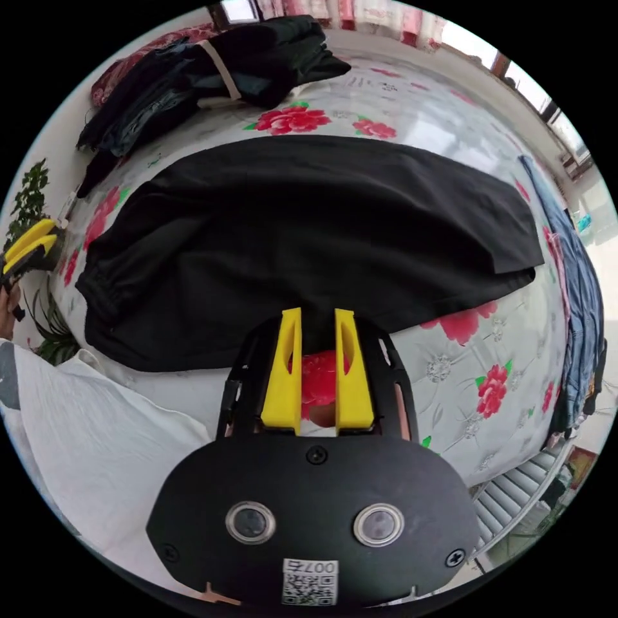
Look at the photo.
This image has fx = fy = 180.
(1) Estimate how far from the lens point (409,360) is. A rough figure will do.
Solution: 0.16 metres
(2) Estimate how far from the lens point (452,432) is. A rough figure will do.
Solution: 0.15 metres
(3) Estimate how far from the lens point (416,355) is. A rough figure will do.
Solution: 0.16 metres
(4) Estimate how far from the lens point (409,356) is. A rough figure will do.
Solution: 0.16 metres
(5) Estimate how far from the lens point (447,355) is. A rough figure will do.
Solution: 0.16 metres
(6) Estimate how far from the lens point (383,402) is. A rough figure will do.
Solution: 0.06 metres
